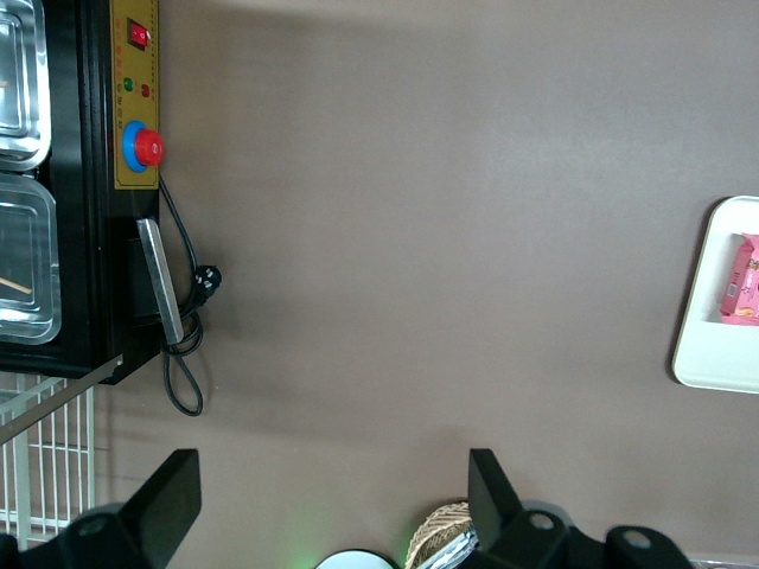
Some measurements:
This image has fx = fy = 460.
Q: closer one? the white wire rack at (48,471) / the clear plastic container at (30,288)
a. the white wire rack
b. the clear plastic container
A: b.
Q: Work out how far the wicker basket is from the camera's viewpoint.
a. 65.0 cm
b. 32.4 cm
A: a.
